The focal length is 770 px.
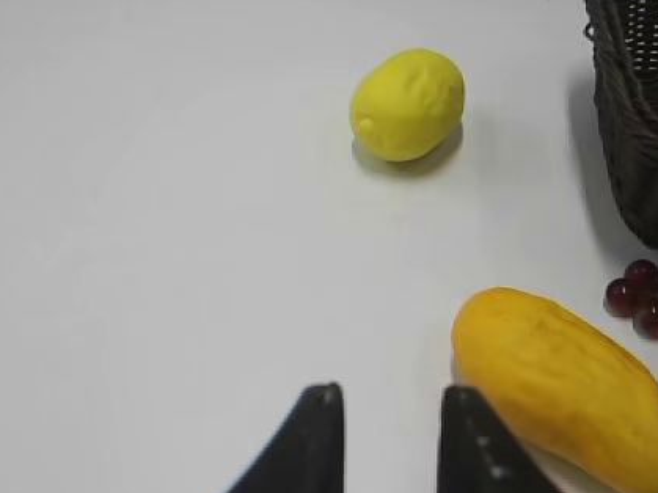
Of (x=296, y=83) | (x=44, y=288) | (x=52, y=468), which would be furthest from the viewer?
(x=296, y=83)

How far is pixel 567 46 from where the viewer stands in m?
0.536

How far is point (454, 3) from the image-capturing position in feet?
1.859

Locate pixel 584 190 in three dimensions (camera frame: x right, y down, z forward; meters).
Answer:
(0.149, -0.032, 0.442)

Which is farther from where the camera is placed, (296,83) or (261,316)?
(296,83)

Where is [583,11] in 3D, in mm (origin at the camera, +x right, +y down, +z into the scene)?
(189, -174, 563)

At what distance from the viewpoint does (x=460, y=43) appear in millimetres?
537

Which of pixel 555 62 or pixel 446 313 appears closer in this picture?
pixel 446 313

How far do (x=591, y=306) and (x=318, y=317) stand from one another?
140 millimetres

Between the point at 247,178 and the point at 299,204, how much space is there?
0.122 ft

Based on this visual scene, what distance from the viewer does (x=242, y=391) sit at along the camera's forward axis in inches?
14.39

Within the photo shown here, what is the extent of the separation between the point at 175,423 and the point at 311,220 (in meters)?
0.135

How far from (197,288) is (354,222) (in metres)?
0.093

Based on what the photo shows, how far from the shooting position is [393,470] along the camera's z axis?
340 millimetres

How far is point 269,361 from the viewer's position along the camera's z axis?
1.231ft

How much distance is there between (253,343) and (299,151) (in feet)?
0.450

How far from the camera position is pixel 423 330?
15.10 inches

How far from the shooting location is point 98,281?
0.408 meters

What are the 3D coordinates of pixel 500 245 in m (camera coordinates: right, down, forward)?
(0.094, 0.000, 0.417)

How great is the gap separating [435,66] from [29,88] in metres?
0.263

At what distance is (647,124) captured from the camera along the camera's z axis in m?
0.356

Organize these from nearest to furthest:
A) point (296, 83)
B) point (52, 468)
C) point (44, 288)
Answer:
point (52, 468) < point (44, 288) < point (296, 83)
